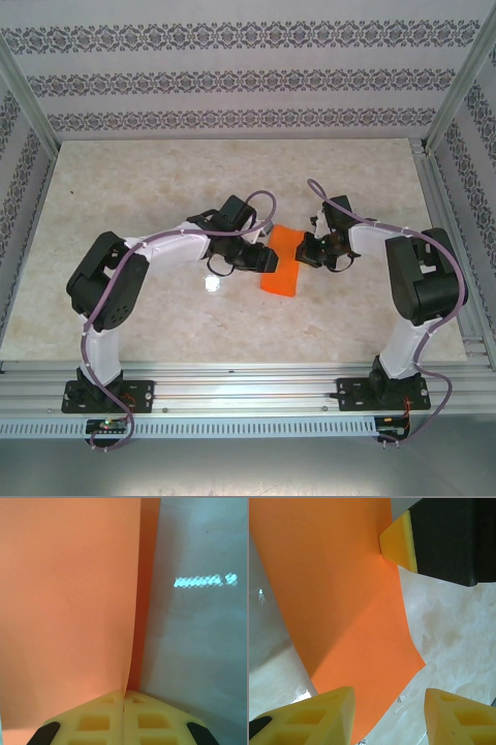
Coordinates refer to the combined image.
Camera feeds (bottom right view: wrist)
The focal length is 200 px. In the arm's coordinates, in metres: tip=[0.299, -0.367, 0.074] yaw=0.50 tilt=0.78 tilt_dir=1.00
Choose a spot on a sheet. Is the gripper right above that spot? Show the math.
Sheet: at (346, 600)
Spot straight below the gripper: (334, 666)
Error right in the image ≈ 0.009 m
Error up in the image ≈ 0.044 m
Image right, in the arm's axes = (cos(yaw), sin(yaw)) = (cos(0.50), sin(0.50)) = (0.878, 0.479)
Image up, in the arm's axes = (-sin(yaw), cos(yaw)) = (-0.479, 0.878)
Move = error right × image right + error up × image up = 0.009 × (0.878, 0.479) + 0.044 × (-0.479, 0.878) = (-0.013, 0.043) m
Goal = tip + move = (0.299, -0.367) + (-0.013, 0.043) = (0.286, -0.324) m
Distance to move = √((-0.013)² + 0.043²) = 0.045 m
Lined up (within 0.02 m)? 0.045 ≥ 0.02, so no
